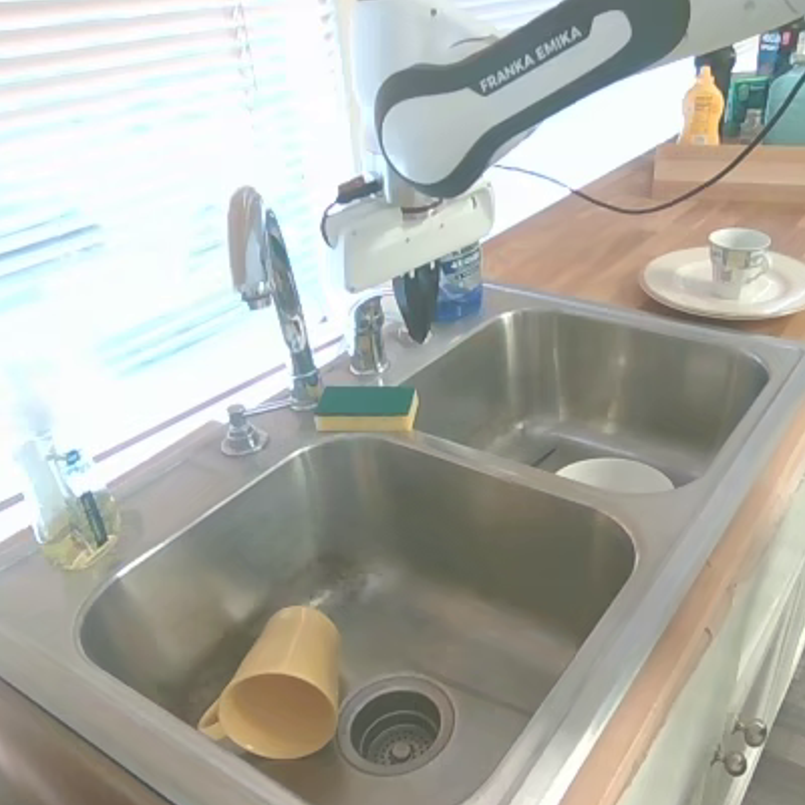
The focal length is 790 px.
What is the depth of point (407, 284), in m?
0.827
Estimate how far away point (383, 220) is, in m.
0.755
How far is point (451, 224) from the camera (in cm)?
82.0
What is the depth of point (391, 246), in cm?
77.8
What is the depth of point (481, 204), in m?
0.836
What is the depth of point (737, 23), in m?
0.530
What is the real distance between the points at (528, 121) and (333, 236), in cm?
24.8
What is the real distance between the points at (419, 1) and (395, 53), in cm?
4.4
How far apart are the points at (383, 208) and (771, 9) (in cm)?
37.5
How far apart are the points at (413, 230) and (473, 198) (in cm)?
8.3
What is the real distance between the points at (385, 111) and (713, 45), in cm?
24.2
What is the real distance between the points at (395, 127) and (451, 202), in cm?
21.2
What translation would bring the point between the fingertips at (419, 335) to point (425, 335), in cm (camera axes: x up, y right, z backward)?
-0.1, 0.8, 0.8
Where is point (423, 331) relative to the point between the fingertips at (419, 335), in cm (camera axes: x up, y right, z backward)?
0.2, 0.6, 1.5
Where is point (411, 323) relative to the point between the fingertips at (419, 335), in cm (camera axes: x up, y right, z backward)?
1.0, -0.6, 2.3
